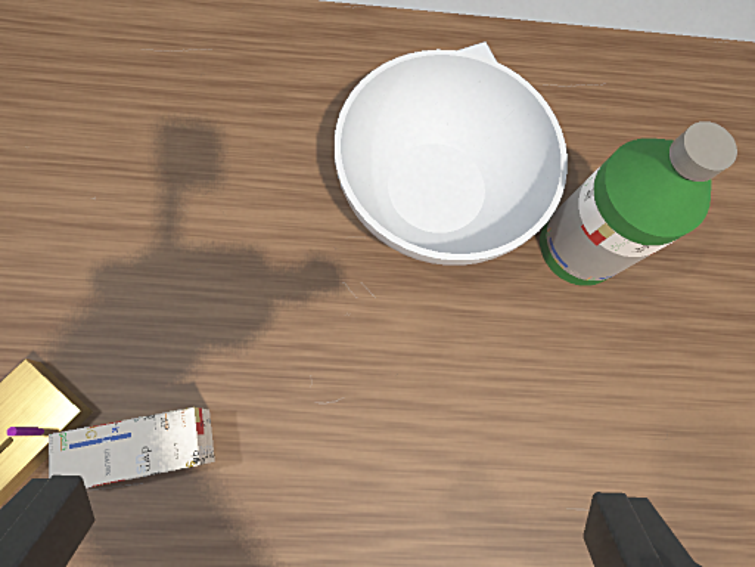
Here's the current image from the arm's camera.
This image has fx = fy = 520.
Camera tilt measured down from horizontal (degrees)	73
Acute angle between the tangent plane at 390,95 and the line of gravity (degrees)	26
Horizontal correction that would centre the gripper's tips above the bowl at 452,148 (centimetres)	22.7
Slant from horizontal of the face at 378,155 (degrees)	40
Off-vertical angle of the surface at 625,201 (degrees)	34
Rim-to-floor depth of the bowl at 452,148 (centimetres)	6.1
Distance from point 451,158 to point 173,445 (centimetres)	30.6
